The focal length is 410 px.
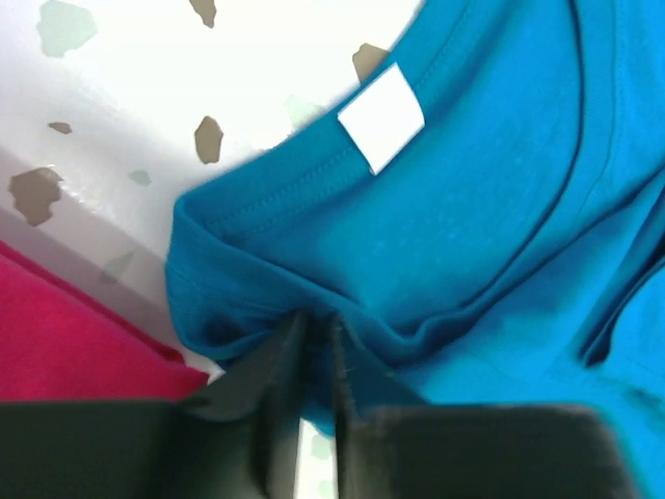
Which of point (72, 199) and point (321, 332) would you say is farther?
point (321, 332)

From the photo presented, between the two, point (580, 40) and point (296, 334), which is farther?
point (580, 40)

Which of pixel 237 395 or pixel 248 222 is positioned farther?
pixel 248 222

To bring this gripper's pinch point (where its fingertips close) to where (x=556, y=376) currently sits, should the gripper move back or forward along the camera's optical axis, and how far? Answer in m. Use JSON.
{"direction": "forward", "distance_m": 0.046}

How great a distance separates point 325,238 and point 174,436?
0.341 ft

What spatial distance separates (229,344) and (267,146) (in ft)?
0.22

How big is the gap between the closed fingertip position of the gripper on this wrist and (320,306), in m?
0.009

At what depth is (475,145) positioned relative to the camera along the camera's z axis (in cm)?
14.9

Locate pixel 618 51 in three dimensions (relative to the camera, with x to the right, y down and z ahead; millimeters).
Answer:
(109, -79, 156)

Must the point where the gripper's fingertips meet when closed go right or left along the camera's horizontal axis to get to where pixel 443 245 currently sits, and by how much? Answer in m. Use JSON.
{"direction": "right", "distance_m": 0.049}

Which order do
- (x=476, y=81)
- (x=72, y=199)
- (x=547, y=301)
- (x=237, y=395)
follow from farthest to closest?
(x=547, y=301) > (x=476, y=81) > (x=72, y=199) > (x=237, y=395)

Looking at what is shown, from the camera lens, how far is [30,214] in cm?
11.4

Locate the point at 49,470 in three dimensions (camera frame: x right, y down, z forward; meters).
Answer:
(-0.022, 0.016, 0.030)

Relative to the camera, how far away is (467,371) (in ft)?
0.53

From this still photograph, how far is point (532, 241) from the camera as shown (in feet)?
0.56

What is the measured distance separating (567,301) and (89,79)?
180 millimetres

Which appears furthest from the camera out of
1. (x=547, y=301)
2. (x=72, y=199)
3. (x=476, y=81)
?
(x=547, y=301)

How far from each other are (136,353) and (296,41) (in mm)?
101

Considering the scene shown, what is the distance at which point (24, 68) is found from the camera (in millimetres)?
104

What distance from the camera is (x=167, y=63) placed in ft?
0.37

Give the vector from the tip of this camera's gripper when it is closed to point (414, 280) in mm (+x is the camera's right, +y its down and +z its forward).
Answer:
(37, -14, 11)

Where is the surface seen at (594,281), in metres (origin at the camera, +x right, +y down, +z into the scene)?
(0.105, 0.012, 0.165)

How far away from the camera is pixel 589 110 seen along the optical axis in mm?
162

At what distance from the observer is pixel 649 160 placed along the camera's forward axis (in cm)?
17.9

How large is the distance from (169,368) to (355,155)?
86 millimetres

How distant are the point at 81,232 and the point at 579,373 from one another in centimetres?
22.0

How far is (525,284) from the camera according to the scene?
0.558 feet
